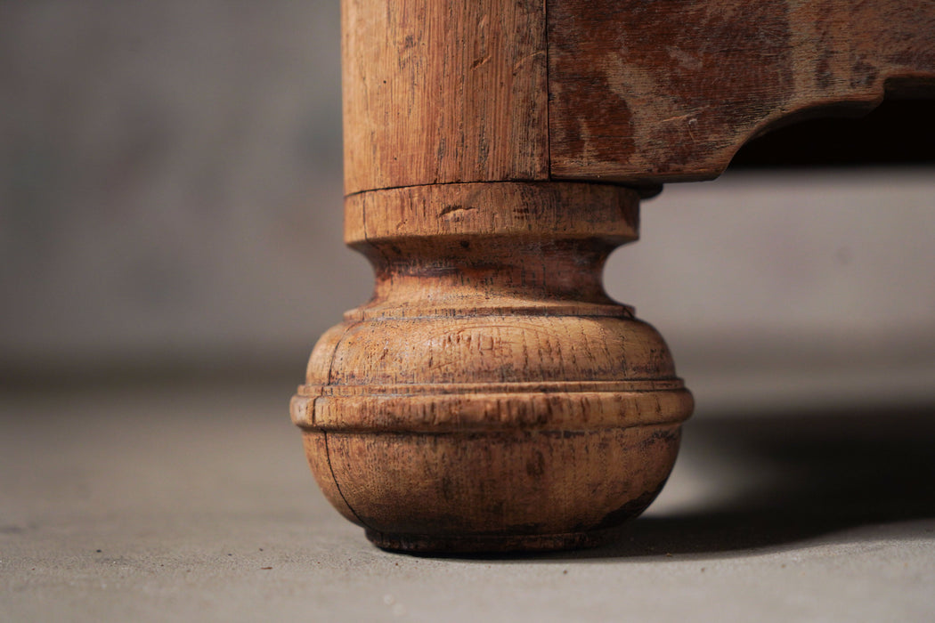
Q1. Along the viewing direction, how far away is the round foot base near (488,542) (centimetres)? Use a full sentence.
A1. The camera is separated from the round foot base near (488,542) by 50.1 cm.

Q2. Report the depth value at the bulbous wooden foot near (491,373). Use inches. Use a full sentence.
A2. Seen from the camera, the bulbous wooden foot near (491,373) lies at a depth of 19.2 in.

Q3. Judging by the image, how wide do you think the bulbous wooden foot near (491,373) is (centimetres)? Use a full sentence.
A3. From the image, the width of the bulbous wooden foot near (491,373) is estimated at 10.8 cm.

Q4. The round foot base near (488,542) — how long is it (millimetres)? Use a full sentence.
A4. End to end, the round foot base near (488,542) spans about 69 mm.

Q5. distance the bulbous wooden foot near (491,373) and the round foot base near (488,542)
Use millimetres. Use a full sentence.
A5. The distance separating the bulbous wooden foot near (491,373) and the round foot base near (488,542) is roughly 51 mm.

